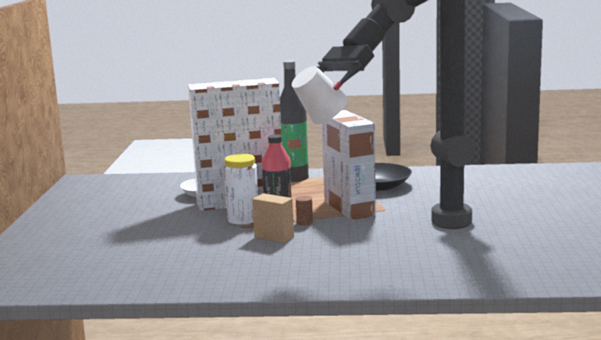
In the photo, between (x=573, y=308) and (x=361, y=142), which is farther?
(x=361, y=142)

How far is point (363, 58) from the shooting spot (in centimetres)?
168.3

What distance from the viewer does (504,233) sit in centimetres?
181.6

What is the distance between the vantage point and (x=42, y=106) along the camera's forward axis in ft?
7.26

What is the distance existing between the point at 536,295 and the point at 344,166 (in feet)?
1.82

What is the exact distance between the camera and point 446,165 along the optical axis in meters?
1.83

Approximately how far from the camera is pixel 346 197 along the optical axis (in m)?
1.93

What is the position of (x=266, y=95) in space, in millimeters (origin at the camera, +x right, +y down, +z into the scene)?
(-78, -169, 1986)

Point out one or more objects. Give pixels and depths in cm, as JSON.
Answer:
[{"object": "bottle", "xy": [276, 168], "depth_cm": 193.8}, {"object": "box", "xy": [273, 217], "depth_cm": 180.7}]

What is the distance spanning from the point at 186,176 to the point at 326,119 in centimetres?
72.2

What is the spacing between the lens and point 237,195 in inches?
74.55

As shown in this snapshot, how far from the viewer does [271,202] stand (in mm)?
1801

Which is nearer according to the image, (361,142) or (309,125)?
(361,142)

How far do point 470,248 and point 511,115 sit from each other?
4.360ft

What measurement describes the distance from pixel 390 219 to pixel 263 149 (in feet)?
1.10

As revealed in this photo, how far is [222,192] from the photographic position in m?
2.02

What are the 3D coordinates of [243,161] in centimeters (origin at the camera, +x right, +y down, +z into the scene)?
(-12.2, -1.9, 187.8)

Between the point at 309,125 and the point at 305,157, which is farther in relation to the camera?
the point at 309,125
